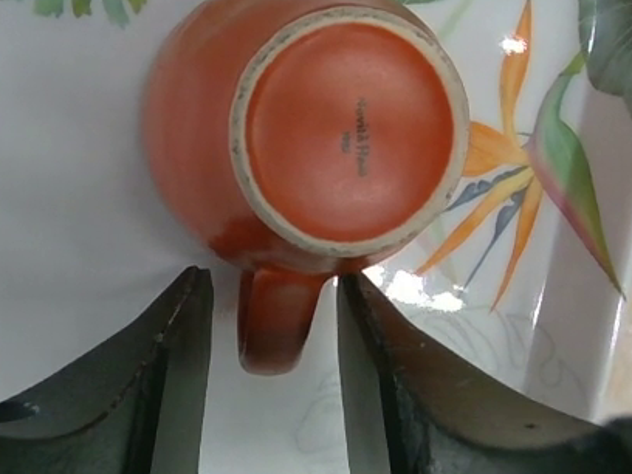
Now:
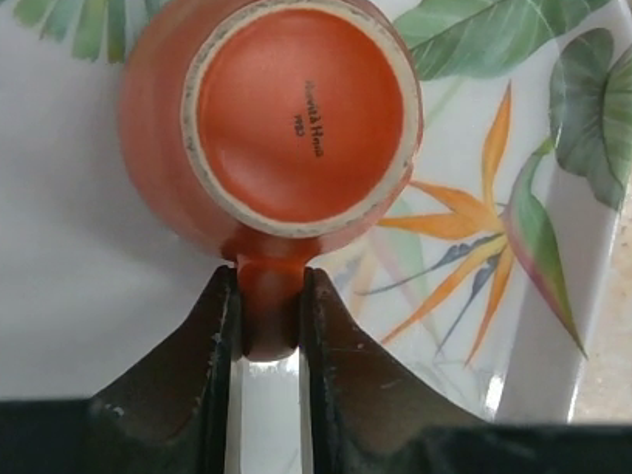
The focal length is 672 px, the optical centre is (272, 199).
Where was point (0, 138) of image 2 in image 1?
out of view
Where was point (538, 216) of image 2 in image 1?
[569, 144]
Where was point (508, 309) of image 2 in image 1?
[538, 248]
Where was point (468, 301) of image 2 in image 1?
[491, 242]
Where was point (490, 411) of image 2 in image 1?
[522, 360]
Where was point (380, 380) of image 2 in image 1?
on the gripper
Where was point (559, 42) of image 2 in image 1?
out of view
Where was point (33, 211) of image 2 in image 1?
[14, 178]
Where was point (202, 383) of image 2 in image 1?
on the gripper
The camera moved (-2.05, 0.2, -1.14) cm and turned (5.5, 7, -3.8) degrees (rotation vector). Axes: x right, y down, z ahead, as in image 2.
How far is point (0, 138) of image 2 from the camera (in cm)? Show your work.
In image 1: out of view, so can't triangulate
Estimated depth ≈ 14.8 cm
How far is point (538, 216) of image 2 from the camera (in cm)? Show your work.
In image 1: (569, 144)
Lens distortion: small
With the camera's turn undone = (569, 144) rotated by (-5.5, -7, 3.8) degrees = (476, 226)
Parallax in x = 476 - 538 = -62 px
Pixels from centre = 476 - 272 = 204 px
Depth = (focal length · move right - pixels from centre · move ahead) / parallax = (672 · (-2.05) - 204 · (-1.14)) / (-62) = (-1377.6 - (-232.56)) / (-62) = -1145.04 / (-62) = 18.5 cm
